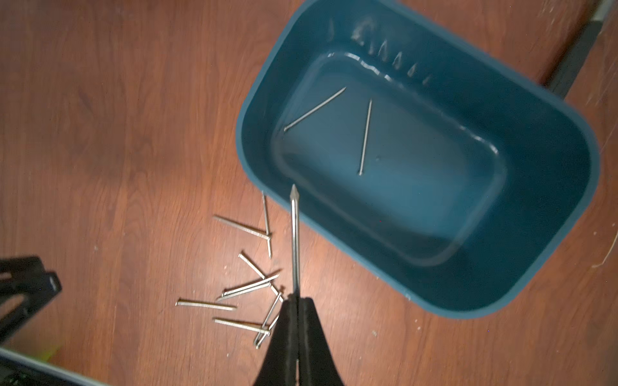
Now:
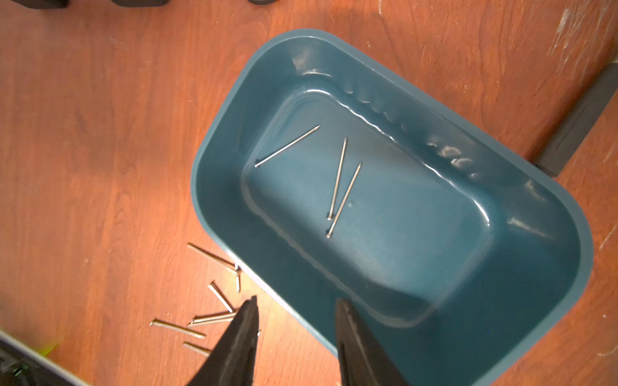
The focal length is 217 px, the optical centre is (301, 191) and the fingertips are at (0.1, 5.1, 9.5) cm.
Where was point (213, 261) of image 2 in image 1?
[243, 230]
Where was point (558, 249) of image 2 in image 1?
[567, 167]
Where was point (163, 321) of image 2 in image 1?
[189, 300]
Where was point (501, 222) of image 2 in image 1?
[512, 161]
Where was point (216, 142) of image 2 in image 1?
[257, 97]
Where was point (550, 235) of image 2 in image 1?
[559, 157]
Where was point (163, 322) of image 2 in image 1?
[189, 301]
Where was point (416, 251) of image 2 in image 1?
[438, 196]
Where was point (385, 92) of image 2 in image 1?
[418, 44]
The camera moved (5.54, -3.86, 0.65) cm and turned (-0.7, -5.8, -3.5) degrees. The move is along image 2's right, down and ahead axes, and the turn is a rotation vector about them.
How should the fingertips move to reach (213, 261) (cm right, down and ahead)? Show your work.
Match in image 1: (243, 230)
Lens distortion: small
Corrected for the turn = (243, 230) rotated by (0.7, 5.8, 3.5) degrees = (264, 224)
Parallax in x = 264 − 213 = 51 px
Pixels from centre = 264 − 301 = -37 px
Depth = (focal length × move right − pixels from centre × move ahead) ÷ parallax = (217 × 5.54 − (-37) × 0.65) ÷ 51 = (1202.18 − (-24.05)) ÷ 51 = 1226.23 ÷ 51 = 24.0 cm
Right of the camera ≈ -9.6 cm
Down from the camera ≈ 7.2 cm
Offset = (right, down, depth) − fingertips = (-9.6, 7.2, 24.0) − (0.1, 5.1, 9.5) = (-9.7, 2.1, 14.5) cm
If I closed now, would that point be between the fingertips? no
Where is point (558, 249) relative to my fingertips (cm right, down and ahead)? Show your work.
Match in image 1: (567, 167)
Lens distortion: small
Corrected for the turn = (567, 167) rotated by (0.7, 5.8, 3.5) degrees = (632, 180)
Parallax in x = 632 − 558 = 74 px
Pixels from centre = 632 − 301 = 331 px
Depth = (focal length × move right − pixels from centre × move ahead) ÷ parallax = (217 × 5.54 − 331 × 0.65) ÷ 74 = (1202.18 − 215.15) ÷ 74 = 987.03 ÷ 74 = 13.3 cm
Right of the camera ≈ 15.8 cm
Down from the camera ≈ 3.3 cm
Offset = (right, down, depth) − fingertips = (15.8, 3.3, 13.3) − (0.1, 5.1, 9.5) = (15.7, -1.8, 3.8) cm
If I closed now, would that point be between the fingertips? no
